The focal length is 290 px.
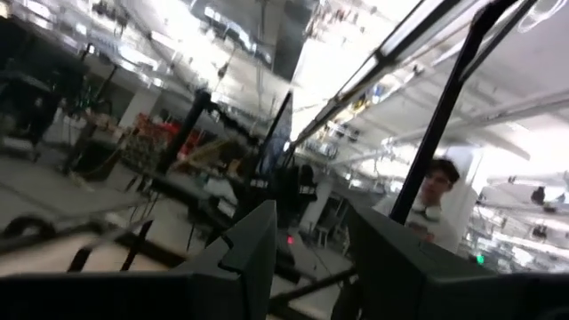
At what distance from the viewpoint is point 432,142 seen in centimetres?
79.4

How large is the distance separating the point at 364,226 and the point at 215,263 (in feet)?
0.15

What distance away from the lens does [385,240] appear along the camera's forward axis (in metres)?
0.07

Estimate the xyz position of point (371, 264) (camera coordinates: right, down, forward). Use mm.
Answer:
(24, 29, 82)

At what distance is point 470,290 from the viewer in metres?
0.04

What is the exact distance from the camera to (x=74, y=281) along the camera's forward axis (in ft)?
0.11

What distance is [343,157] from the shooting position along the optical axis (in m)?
4.95

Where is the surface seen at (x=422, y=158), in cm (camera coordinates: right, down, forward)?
(37.5, -1.1, 79.4)

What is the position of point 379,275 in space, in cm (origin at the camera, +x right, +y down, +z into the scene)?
(2.5, 3.0, 7.7)

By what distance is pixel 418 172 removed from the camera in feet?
2.59

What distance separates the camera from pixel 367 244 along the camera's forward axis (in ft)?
0.28

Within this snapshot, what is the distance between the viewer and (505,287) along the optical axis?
39 millimetres

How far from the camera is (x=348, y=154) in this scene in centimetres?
493.2

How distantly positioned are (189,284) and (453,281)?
0.146ft
